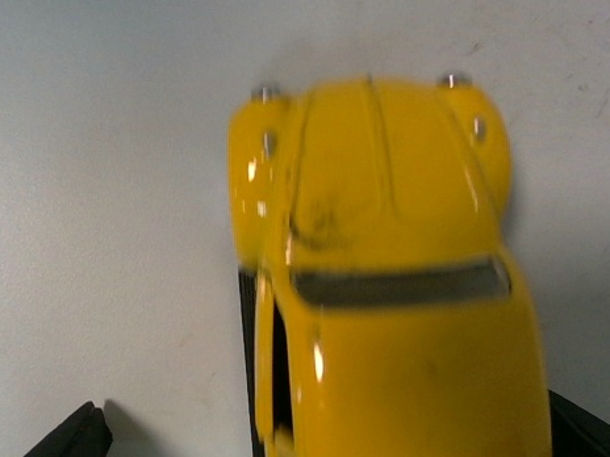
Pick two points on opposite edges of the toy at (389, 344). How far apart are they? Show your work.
True span ≈ 4.2 cm
Opposite edges: (254, 357), (538, 331)
Apparent span = sqrt((538 - 254)^2 + (357 - 331)^2) = 285 px
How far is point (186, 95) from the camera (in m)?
0.101
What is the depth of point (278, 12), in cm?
10.2
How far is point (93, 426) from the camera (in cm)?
9.4
